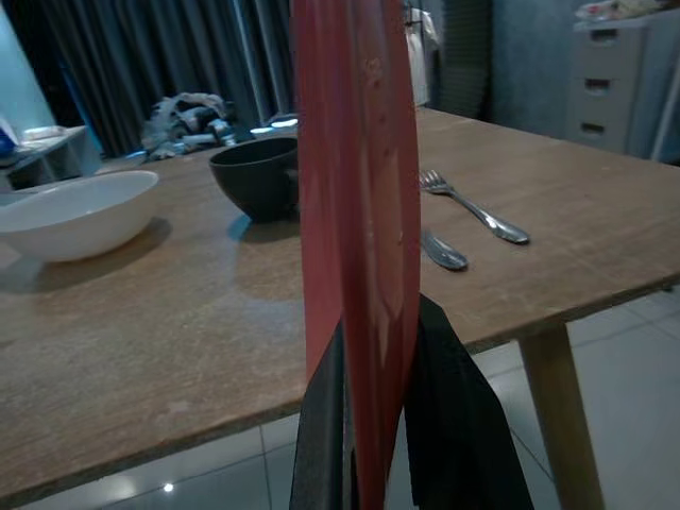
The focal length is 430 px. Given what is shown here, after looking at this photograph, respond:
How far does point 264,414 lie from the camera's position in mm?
211

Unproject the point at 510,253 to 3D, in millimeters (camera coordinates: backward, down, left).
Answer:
(-310, -3, -120)

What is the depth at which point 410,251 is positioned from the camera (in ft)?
0.252

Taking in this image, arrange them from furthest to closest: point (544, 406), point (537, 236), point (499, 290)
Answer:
point (544, 406) > point (537, 236) > point (499, 290)

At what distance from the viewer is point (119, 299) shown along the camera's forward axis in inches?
13.06

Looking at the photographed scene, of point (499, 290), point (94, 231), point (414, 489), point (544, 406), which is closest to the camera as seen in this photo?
point (414, 489)

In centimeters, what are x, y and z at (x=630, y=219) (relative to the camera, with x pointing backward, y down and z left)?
(-33.0, -2.9, -21.8)

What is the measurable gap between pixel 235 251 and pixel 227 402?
0.184 m

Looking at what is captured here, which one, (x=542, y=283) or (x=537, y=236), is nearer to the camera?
(x=542, y=283)

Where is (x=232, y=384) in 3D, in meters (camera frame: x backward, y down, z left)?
(-0.229, 0.067, 0.058)

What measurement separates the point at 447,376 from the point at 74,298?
35.5cm

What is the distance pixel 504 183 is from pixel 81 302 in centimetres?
39.1

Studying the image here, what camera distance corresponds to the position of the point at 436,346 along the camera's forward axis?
77mm

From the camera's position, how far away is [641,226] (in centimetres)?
31.8

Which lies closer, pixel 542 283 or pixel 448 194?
pixel 542 283

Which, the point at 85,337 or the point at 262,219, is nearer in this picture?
the point at 85,337

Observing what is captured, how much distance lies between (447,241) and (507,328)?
0.113m

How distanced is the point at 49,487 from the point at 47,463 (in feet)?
0.039

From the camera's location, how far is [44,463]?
0.201m

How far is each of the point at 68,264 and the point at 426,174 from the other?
0.369 m

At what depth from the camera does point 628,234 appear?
12.24 inches

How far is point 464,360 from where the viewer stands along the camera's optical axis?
0.247 feet

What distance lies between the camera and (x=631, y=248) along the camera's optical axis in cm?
29.4
